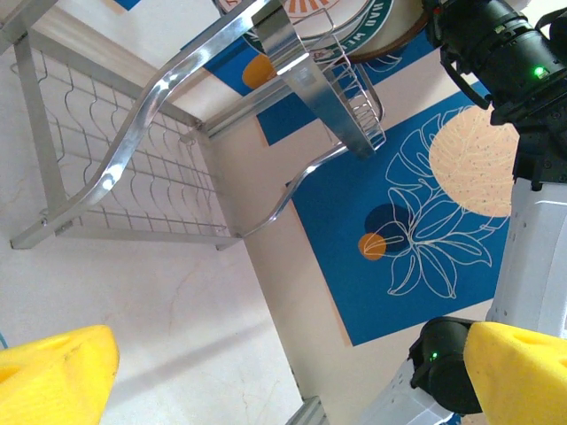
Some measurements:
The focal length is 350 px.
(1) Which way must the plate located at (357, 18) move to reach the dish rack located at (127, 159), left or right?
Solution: left
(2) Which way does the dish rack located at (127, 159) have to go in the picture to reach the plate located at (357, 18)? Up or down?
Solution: up
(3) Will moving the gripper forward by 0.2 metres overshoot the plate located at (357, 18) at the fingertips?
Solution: no
